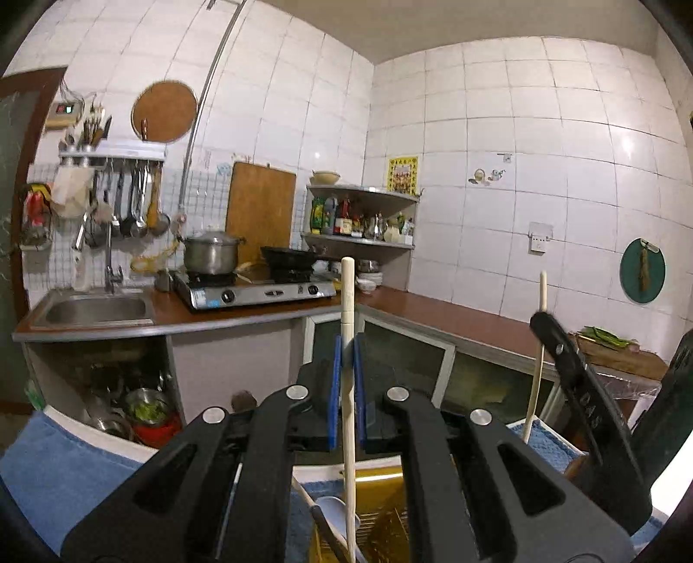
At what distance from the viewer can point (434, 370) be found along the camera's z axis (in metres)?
1.073

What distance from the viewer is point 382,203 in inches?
69.71

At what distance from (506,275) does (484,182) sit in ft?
1.876

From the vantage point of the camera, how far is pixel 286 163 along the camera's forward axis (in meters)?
1.556

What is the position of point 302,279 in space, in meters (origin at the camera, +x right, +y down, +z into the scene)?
(-0.213, 0.016, 1.292)

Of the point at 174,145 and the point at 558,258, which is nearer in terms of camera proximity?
the point at 174,145

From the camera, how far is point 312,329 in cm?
118.4

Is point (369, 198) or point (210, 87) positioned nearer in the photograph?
point (210, 87)

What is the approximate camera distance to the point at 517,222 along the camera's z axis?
1.282 meters

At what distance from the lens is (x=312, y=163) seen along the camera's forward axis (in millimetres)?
1698

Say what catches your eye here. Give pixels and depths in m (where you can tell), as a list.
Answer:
- white spoon (334,509)
- pale wooden chopstick (348,299): 0.135 m
- blue towel (56,477)
- yellow utensil basket (386,520)

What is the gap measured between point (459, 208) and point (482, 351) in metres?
0.970

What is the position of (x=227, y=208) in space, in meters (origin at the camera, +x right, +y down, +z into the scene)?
(-0.655, -0.375, 1.342)

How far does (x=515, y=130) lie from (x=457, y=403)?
156.3cm

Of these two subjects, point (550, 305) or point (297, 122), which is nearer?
point (550, 305)

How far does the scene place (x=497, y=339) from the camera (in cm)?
96.4

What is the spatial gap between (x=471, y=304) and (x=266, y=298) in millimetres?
1181

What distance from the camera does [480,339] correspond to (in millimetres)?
959
